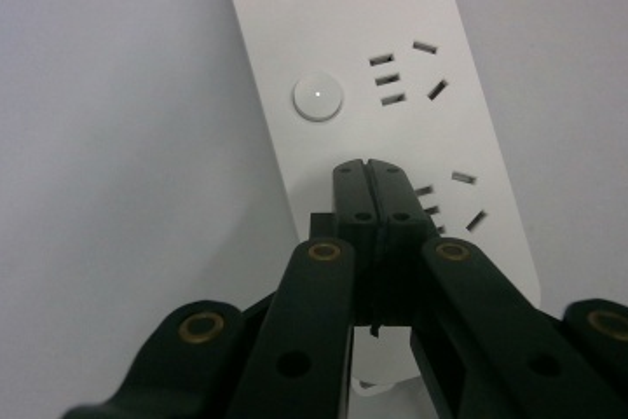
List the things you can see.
A white power strip, a black gripper, a plain pale surface.
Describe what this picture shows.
A black gripper with its fingers closed is positioned over a white power strip with a round button, lying on a plain pale surface.
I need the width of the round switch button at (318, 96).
1.5 centimeters
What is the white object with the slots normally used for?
It is used to plug in electrical devices and supply them with power.
